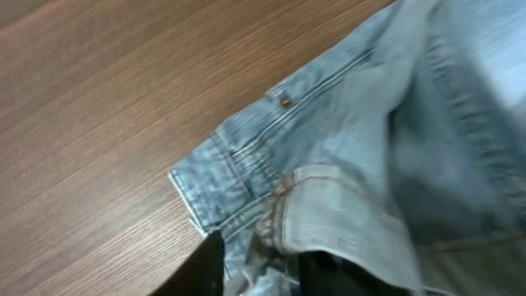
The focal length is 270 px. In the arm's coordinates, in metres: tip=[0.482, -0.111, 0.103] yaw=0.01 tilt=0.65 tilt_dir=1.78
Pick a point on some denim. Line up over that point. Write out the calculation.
Denim: pixel (395, 130)
Going straight down, the gripper lands at: (283, 219)
Offset right in the image ≈ 0.076 m
Offset up in the image ≈ 0.060 m
Image right, in the arm's axes = (cos(yaw), sin(yaw)) = (cos(0.01), sin(0.01)) = (1.000, 0.010)
Image up, in the arm's axes = (-sin(yaw), cos(yaw)) = (-0.010, 1.000)
Move = offset right × image right + offset up × image up = 0.076 × (1.000, 0.010) + 0.060 × (-0.010, 1.000) = (0.075, 0.061) m
Goal = tip + move = (0.482, -0.111) + (0.075, 0.061) = (0.557, -0.050) m
Length of the move = √(0.075² + 0.061²) = 0.097 m
Lined up already (within 0.02 m)? 0.097 ≥ 0.02, so no
